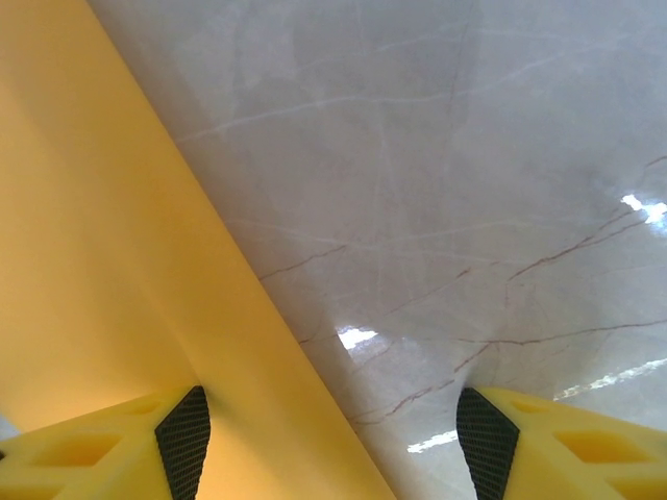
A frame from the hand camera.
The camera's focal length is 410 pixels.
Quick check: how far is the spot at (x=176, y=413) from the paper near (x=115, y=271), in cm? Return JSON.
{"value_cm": 3.1}

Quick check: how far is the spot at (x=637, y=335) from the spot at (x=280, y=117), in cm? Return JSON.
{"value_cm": 7.9}

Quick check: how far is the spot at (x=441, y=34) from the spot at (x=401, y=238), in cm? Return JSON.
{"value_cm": 3.4}

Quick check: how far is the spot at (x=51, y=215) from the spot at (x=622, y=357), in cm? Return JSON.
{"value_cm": 11.7}

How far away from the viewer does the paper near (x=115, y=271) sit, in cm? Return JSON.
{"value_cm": 8.3}

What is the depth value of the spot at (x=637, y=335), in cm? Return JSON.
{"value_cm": 7.9}

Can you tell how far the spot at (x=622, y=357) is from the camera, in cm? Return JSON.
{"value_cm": 8.1}

